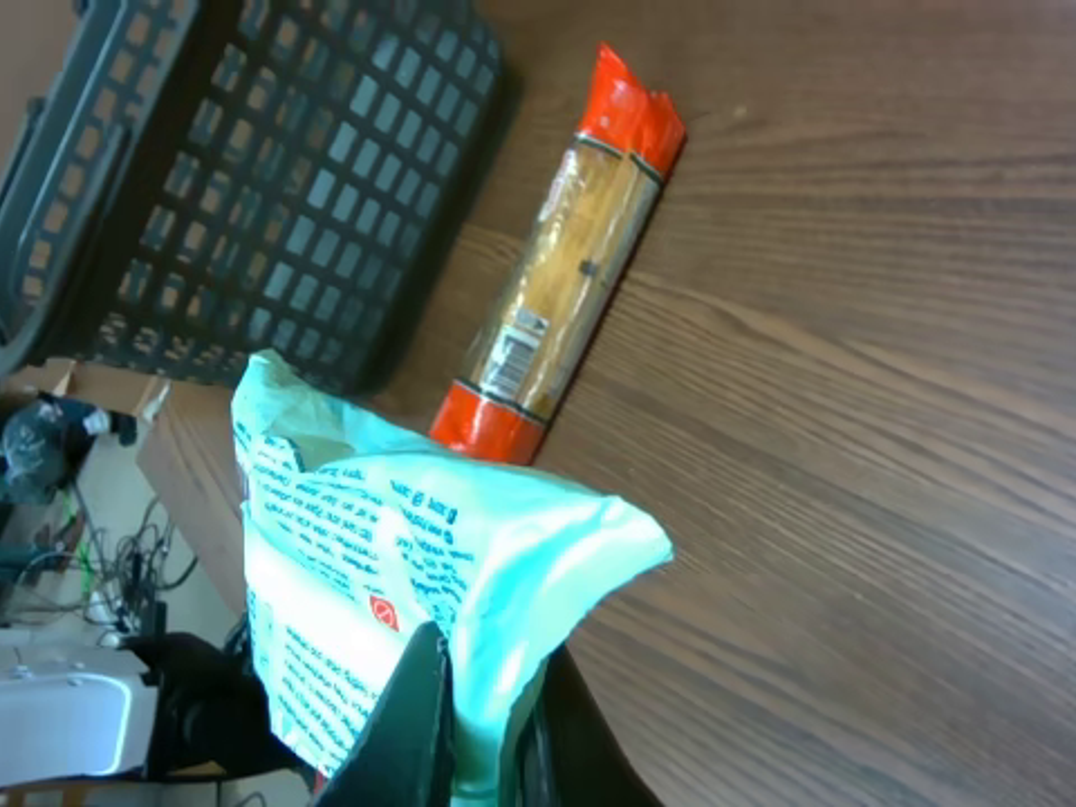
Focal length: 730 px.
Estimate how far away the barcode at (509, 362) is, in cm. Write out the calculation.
True size ≈ 4.5 cm
Endpoints: (497, 394), (522, 330)
Size in the image = √((522 - 497)² + (394 - 330)²) = 69 px
Depth = focal length · true size / size in the image = 730 · 4.5 / 69 = 47.6 cm
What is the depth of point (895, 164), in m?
0.396
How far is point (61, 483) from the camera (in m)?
3.219
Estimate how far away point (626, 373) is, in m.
0.474
